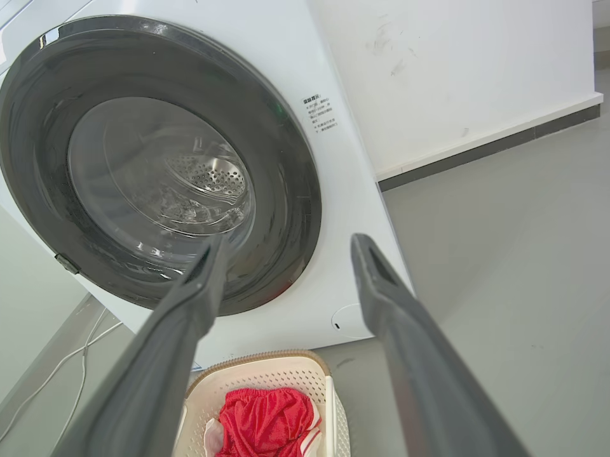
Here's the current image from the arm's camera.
Quick check: how far is pixel column 398, row 86 from pixel column 265, row 261 (cm)?

71.9 centimeters

Quick check: how far is pixel column 210, row 59 from pixel column 602, row 191 (cm)?

90.5 centimeters

Quick check: how far is pixel column 528, row 414 from pixel column 589, row 296 (cm)?

25.7 centimeters

Is pixel column 602, row 191 nearer the camera than pixel column 265, row 261, or is it the reverse?

Pixel column 265, row 261

For this image, determine the depth of pixel column 589, row 296. (Unit: cm)

58.8 centimeters

What depth would a depth sensor at the camera report for pixel column 528, row 414 (cm)?

49.2 centimeters

